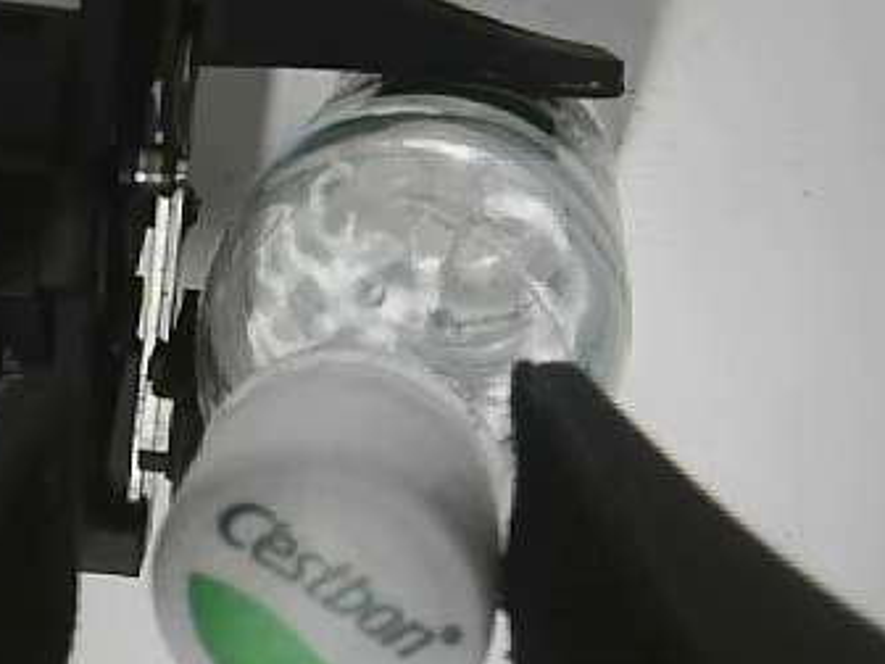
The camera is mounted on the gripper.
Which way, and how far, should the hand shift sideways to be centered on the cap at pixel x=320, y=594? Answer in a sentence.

To be in line with the cap at pixel x=320, y=594, the fingertips should slide 2 mm to the right.

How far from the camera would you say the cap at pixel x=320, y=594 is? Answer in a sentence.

Seen from the camera, the cap at pixel x=320, y=594 lies at a depth of 109 mm.

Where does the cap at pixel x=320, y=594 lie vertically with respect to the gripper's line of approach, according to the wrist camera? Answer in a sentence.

The up/down move of the end effector in its own frame that lines it up with the cap at pixel x=320, y=594 is 2 mm down.

